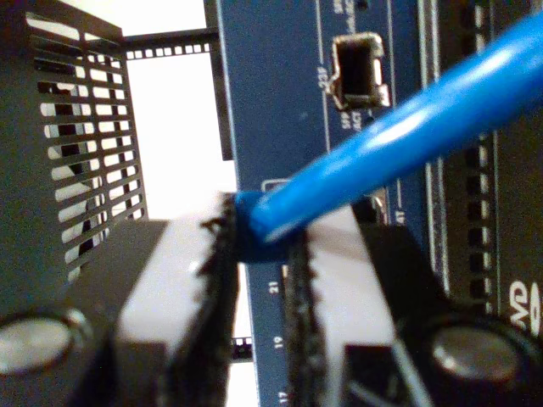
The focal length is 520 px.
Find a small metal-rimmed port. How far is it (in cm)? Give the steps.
Pixel: (355, 85)
Edges: (351, 34), (359, 107)
Size in pixels = sqrt((359 - 351)^2 + (107 - 34)^2) = 73 px
Real size: about 1.6 cm
Distance = focal length * real size / size in pixels = 520 * 1.6 / 73 = 11.4 cm
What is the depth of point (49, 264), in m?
0.328
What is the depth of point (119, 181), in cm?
46.1
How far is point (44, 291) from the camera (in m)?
0.321
